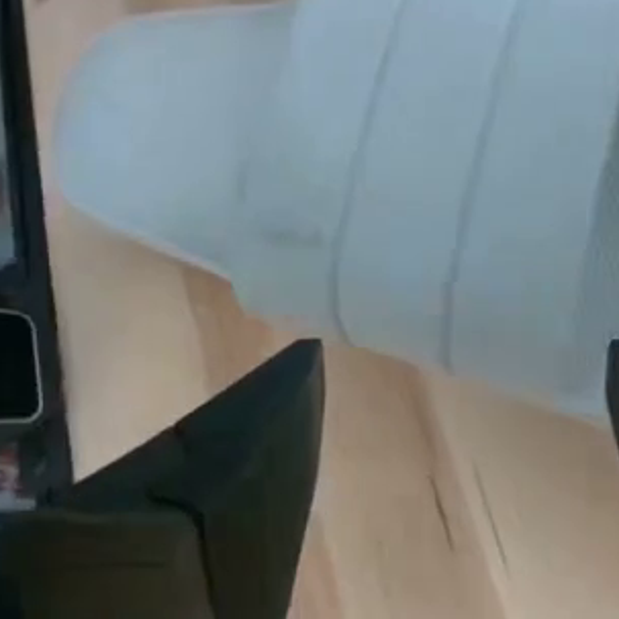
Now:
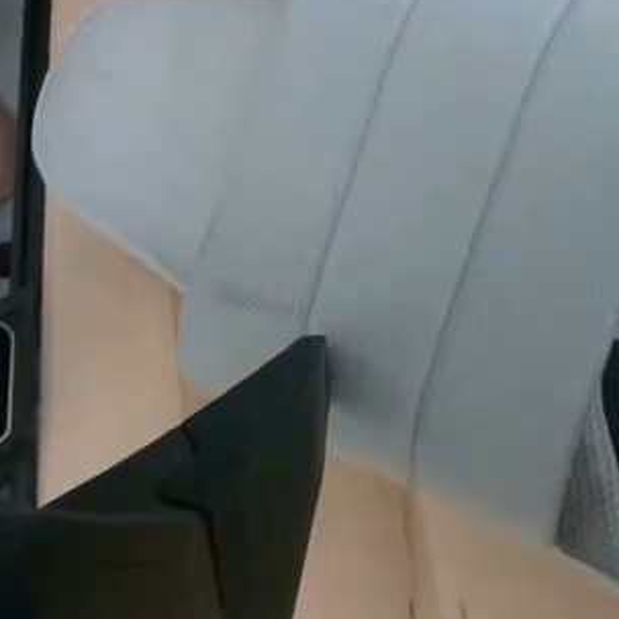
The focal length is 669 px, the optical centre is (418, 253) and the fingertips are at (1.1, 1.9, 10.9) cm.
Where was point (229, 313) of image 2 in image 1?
[273, 243]
